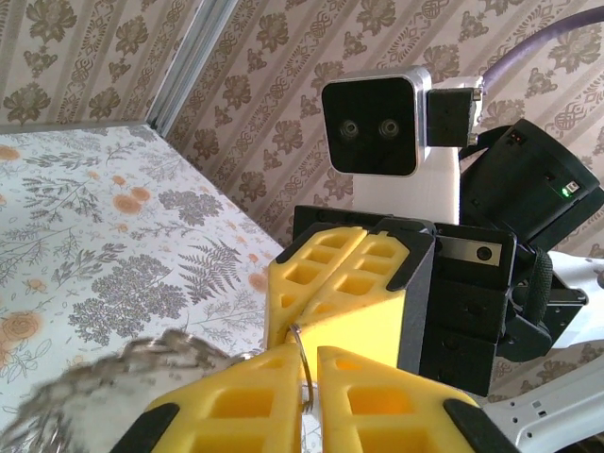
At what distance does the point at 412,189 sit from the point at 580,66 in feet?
1.93

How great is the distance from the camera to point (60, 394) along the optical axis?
32.9 centimetres

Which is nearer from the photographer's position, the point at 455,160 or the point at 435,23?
the point at 455,160

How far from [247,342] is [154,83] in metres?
0.56

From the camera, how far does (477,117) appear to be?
0.15 meters

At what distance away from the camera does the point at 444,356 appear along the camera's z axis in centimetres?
15.4

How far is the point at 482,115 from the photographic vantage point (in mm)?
621

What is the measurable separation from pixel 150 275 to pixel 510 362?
698mm

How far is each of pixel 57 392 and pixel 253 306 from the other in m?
0.28

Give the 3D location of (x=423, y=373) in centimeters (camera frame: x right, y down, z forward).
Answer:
(5.1, 6.3, 15.9)

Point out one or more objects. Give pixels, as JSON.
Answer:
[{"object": "chain", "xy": [105, 382]}]

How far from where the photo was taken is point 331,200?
75.3 centimetres

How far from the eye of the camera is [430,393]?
6.6cm

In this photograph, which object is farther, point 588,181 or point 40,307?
point 40,307

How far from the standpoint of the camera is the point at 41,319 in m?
0.36

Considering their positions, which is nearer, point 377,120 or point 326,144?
point 377,120

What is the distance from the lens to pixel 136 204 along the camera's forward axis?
1.862 feet

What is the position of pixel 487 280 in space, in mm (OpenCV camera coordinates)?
(76, 22, 152)
